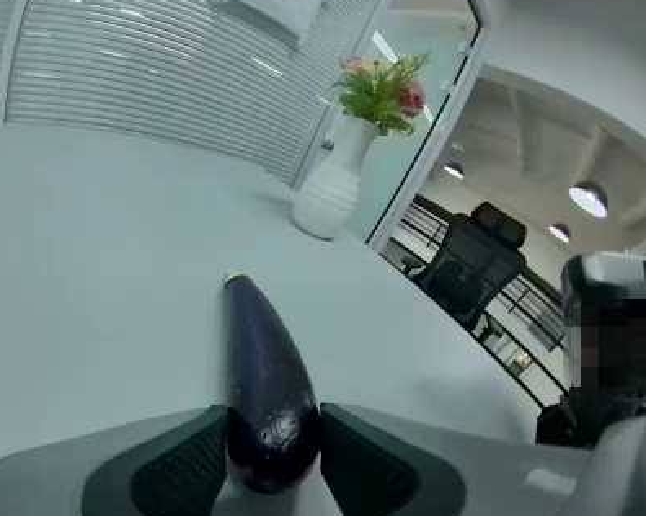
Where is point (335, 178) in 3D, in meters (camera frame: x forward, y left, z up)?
(0.397, -0.021, 0.128)

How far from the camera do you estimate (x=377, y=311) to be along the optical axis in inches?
11.79

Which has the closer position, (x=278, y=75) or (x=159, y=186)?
(x=159, y=186)

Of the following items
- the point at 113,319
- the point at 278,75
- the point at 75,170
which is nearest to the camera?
the point at 113,319

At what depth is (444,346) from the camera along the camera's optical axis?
30.4 cm

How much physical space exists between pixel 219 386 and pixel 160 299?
0.081 m

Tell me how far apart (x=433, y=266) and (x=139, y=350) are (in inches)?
63.38

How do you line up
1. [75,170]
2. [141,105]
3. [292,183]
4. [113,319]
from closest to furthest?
[113,319] < [75,170] < [141,105] < [292,183]

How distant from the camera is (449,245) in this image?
1.497 m

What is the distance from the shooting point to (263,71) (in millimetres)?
761

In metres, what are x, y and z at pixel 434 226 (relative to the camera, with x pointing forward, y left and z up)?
(1.967, -0.903, 0.265)

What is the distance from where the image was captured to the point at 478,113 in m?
4.092

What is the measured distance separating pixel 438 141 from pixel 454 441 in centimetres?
195.7

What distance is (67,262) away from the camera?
130 mm

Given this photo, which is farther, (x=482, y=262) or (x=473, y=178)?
(x=473, y=178)

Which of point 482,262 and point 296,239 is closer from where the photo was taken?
point 296,239

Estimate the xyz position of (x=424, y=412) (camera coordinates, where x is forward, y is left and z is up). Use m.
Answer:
(0.178, -0.089, -0.124)

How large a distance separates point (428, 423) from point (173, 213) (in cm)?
35.0

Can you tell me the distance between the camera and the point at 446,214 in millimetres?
1778

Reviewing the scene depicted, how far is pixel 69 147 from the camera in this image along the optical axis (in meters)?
0.314

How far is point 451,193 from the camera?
18.131 feet

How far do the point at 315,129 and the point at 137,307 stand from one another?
1.091m

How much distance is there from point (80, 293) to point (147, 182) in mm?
278
